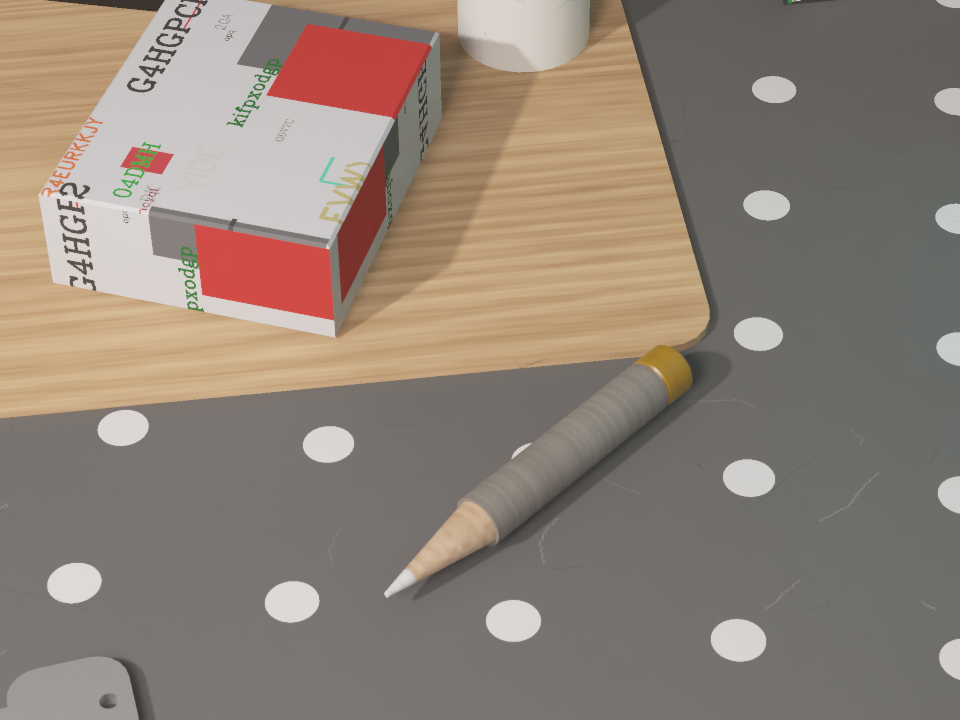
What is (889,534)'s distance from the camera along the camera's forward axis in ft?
1.826

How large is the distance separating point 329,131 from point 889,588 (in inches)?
6.77

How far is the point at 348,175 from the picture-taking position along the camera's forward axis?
0.598 meters

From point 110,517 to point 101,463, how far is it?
0.055 feet

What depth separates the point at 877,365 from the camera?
595 millimetres

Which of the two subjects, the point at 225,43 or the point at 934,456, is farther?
the point at 225,43

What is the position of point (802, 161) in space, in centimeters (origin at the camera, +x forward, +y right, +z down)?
(64.9, 8.1, -5.0)

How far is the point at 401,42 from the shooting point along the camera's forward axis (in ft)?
2.084

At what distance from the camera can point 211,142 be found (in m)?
0.607

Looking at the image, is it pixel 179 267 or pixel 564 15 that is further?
pixel 564 15

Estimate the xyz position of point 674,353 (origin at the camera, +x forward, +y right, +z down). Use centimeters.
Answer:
(58.1, 4.4, -0.1)

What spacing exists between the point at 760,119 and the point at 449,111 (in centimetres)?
8.0

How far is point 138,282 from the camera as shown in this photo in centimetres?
60.6

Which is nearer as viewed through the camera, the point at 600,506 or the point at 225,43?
the point at 600,506

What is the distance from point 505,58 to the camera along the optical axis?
0.671 meters

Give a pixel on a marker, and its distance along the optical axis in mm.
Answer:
[553,462], 557 mm

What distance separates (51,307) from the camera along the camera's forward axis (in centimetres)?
60.9

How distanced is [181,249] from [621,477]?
0.377ft
